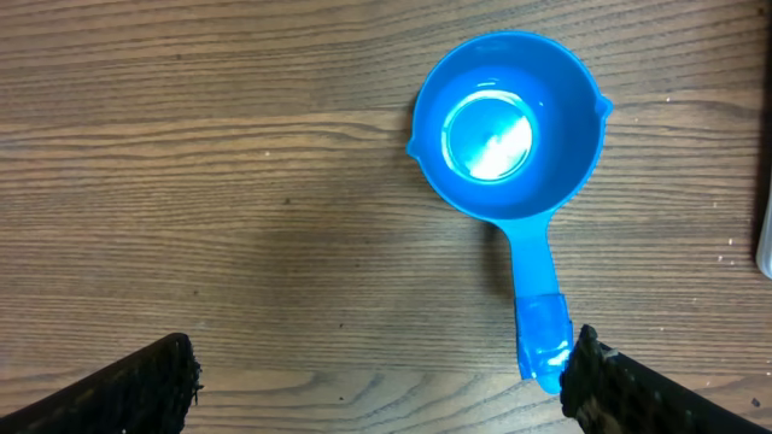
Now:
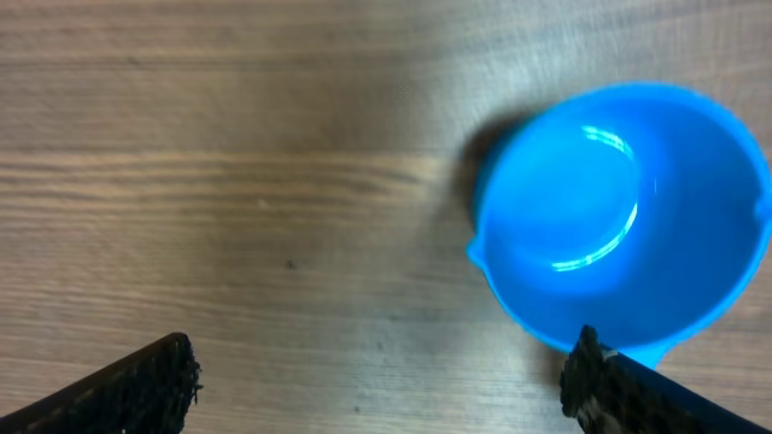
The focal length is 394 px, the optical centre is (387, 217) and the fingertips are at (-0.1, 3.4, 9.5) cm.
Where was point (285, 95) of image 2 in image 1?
[285, 75]
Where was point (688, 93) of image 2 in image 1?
[530, 33]
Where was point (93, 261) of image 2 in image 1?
[137, 207]
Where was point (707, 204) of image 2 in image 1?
[570, 117]
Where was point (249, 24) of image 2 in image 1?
[261, 29]
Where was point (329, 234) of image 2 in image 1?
[317, 175]
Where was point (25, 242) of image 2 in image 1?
[88, 196]
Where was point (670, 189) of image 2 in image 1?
[549, 117]
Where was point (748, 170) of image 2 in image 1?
[581, 81]
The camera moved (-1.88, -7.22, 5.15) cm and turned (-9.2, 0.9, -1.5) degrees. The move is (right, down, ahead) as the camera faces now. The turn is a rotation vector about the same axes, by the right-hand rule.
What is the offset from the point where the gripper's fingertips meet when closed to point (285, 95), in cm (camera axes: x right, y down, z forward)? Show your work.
Same point in image 1: (285, 75)
Lens distortion: small
With the camera's turn undone = (285, 75) rotated by (9.2, -0.9, 1.5) degrees = (275, -5)
Parallax in y = -5 − 95 = -100 px
Pixels from centre = -5 − 217 = -222 px
Depth = (focal length × move down − pixels from centre × move ahead) ÷ parallax = (394 × (-7.22) − (-222) × 5.15) ÷ (-100) = (-2844.68 − (-1143.3)) ÷ (-100) = -1701.38 ÷ (-100) = 17.0 cm
Right of the camera = (x − centre x) × depth ÷ focal length = (285 − 387) × 17.0 ÷ 394 = -4.4 cm
Down from the camera = (y − centre y) × depth ÷ focal length = (95 − 217) × 17.0 ÷ 394 = -5.3 cm
From the fingertips = (right, down, depth) − fingertips = (-4.4, -5.3, 17.0) − (-0.1, 3.4, 9.5) = (-4.3, -8.7, 7.5) cm
Between the fingers? no
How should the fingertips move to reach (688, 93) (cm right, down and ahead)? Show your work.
Same point in image 1: (530, 33)
Lens distortion: small
With the camera's turn undone = (530, 33) rotated by (9.2, -0.9, 1.5) degrees = (542, -45)
Parallax in x = 542 − 688 = -146 px
Pixels from centre = 542 − 387 = 155 px
Depth = (focal length × move right − pixels from centre × move ahead) ÷ parallax = (394 × (-1.88) − 155 × 5.15) ÷ (-146) = (-740.72 − 798.25) ÷ (-146) = -1538.97 ÷ (-146) = 10.5 cm
Right of the camera = (x − centre x) × depth ÷ focal length = (688 − 387) × 10.5 ÷ 394 = 8.0 cm
Down from the camera = (y − centre y) × depth ÷ focal length = (93 − 217) × 10.5 ÷ 394 = -3.3 cm
From the fingertips = (right, down, depth) − fingertips = (8.0, -3.3, 10.5) − (-0.1, 3.4, 9.5) = (8.1, -6.7, 1.0) cm
Between the fingers? no
